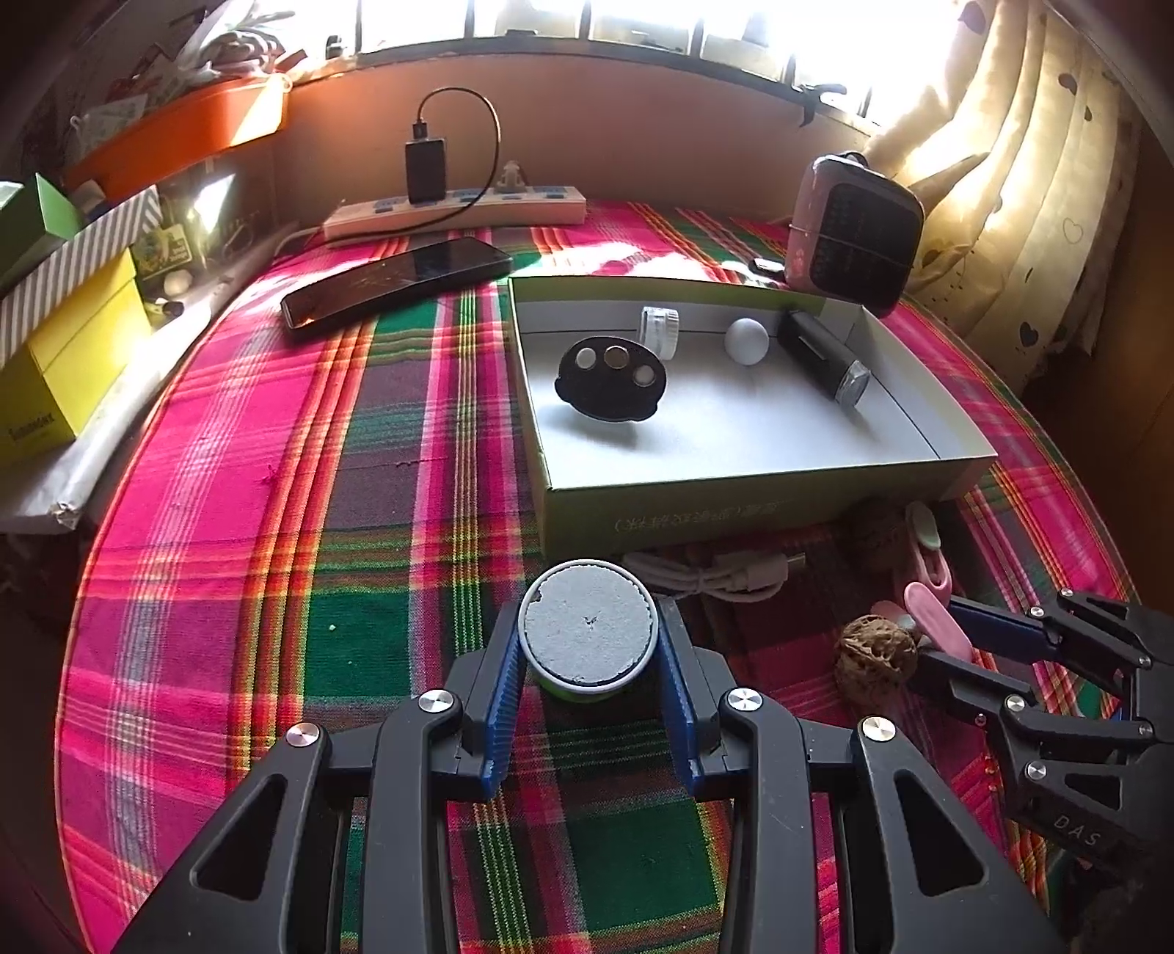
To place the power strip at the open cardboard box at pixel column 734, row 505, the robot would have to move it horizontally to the right in the image.
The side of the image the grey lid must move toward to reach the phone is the left.
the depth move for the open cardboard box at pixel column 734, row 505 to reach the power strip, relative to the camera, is farther
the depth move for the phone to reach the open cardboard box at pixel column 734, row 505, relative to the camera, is closer
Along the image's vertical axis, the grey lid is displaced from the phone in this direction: down.
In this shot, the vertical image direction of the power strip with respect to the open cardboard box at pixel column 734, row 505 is up.
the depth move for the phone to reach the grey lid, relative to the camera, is closer
